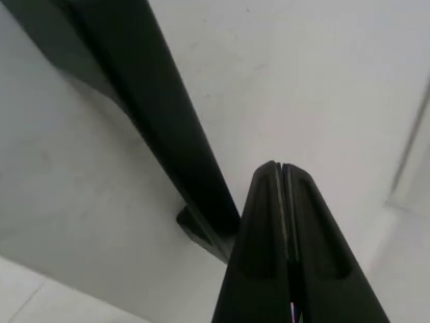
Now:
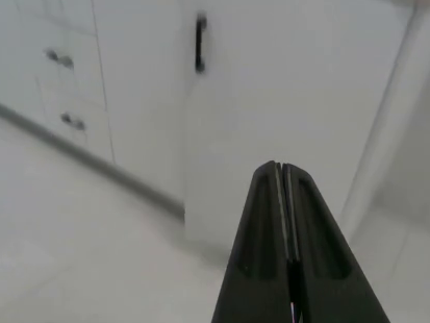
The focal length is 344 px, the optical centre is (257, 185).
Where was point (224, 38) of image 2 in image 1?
out of view
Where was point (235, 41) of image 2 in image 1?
out of view
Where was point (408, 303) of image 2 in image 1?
out of view
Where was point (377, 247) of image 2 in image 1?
out of view
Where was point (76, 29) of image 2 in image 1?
out of view
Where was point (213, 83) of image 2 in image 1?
out of view
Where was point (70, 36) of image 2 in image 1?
out of view
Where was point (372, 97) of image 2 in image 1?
out of view
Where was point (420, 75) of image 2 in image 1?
out of view
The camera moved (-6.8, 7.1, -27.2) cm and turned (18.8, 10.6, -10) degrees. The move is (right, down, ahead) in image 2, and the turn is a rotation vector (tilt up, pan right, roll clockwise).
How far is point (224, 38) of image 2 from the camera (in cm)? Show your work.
Match in image 1: out of view, so can't triangulate
Depth ≈ 73.4 cm
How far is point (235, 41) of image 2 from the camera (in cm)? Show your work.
Match in image 1: out of view, so can't triangulate
Depth ≈ 72.4 cm
